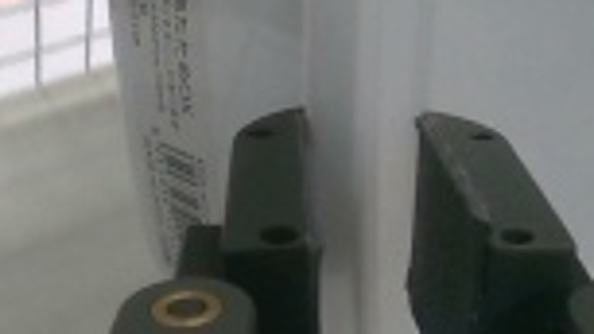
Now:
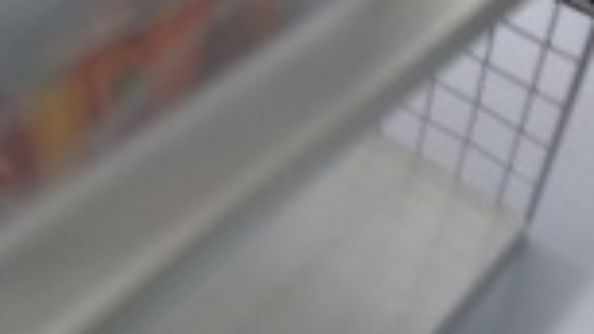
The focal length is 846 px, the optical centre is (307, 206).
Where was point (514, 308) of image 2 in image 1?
hidden
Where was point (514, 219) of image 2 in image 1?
hidden
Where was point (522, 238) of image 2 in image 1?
hidden
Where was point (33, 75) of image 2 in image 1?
out of view
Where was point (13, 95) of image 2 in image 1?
out of view
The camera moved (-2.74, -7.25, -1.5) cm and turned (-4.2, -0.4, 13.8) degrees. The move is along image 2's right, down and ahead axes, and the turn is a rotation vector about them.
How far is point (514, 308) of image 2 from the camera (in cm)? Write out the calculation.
Match in image 1: hidden, so can't triangulate
Depth ≈ 40.7 cm
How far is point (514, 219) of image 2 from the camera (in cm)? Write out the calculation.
Match in image 1: hidden, so can't triangulate
Depth ≈ 42.5 cm
